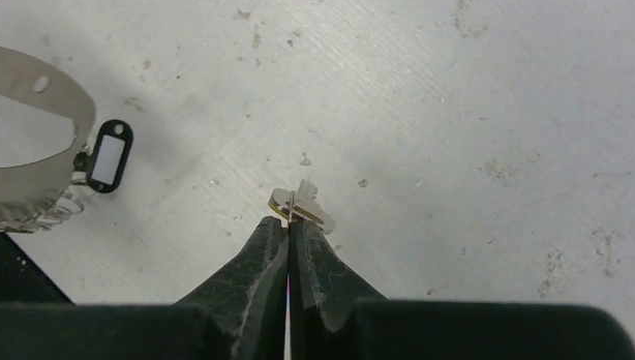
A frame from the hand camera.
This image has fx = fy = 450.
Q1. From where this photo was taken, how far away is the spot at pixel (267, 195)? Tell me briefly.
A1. The spot at pixel (267, 195) appears at a camera distance of 276 mm.

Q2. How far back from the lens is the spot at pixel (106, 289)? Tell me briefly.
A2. The z-distance from the camera to the spot at pixel (106, 289) is 291 mm.

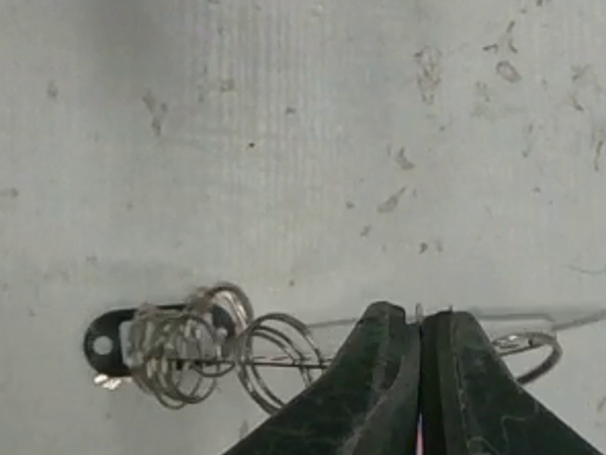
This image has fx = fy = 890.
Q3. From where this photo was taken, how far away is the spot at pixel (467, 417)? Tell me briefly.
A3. The spot at pixel (467, 417) appears at a camera distance of 95 mm.

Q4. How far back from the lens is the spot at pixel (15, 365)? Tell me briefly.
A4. The z-distance from the camera to the spot at pixel (15, 365) is 301 mm.

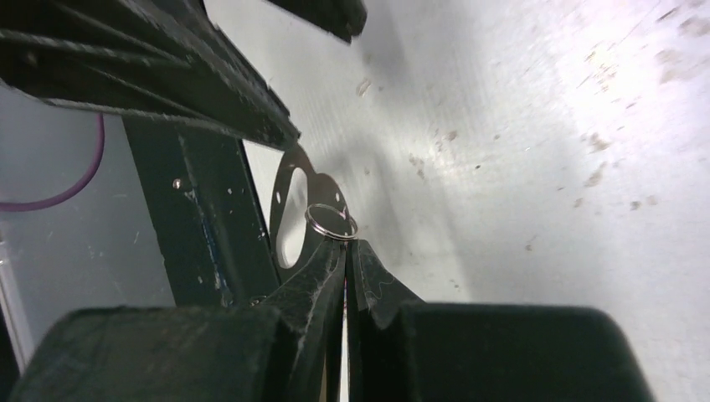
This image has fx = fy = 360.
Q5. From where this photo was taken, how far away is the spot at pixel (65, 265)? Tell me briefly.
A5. The spot at pixel (65, 265) appears at a camera distance of 446 mm.

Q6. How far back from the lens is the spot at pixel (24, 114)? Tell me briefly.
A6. The z-distance from the camera to the spot at pixel (24, 114) is 439 mm.

